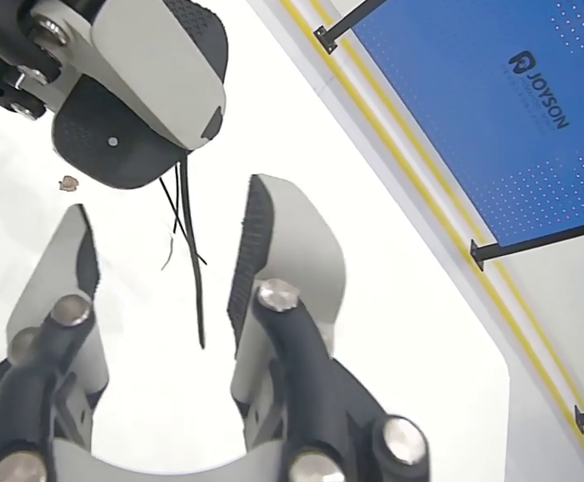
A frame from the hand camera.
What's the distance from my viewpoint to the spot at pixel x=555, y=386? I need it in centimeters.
316.1

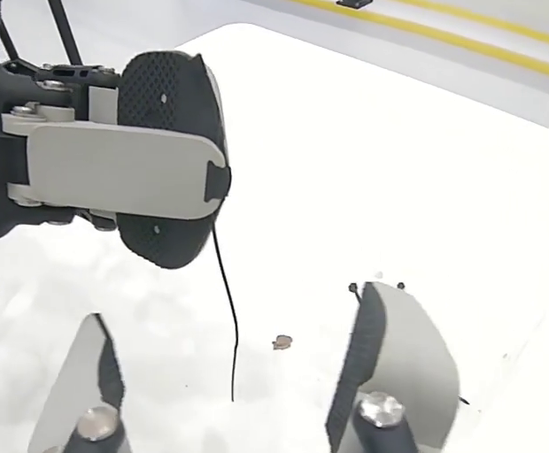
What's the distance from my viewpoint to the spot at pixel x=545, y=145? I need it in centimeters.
41.9

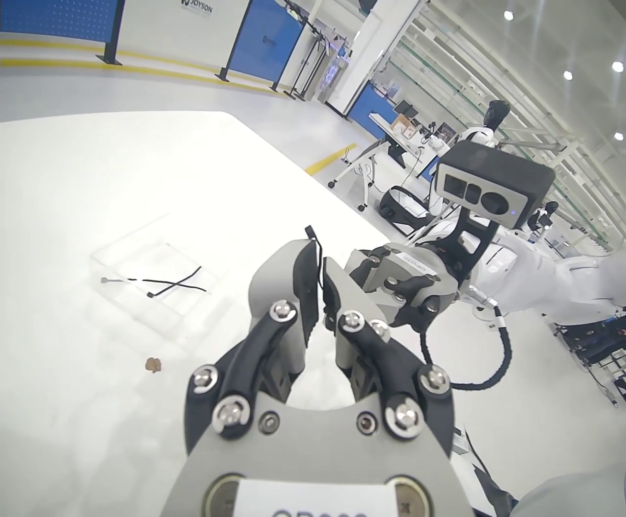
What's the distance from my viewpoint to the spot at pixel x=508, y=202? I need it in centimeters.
14.2

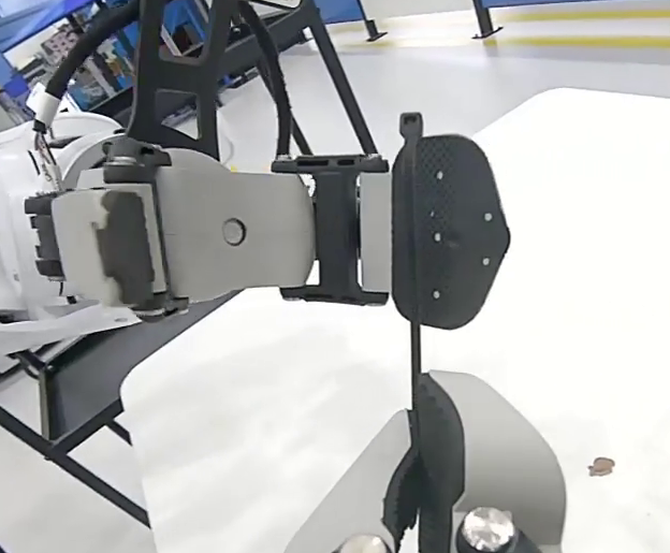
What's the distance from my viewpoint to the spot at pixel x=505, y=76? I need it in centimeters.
221.1

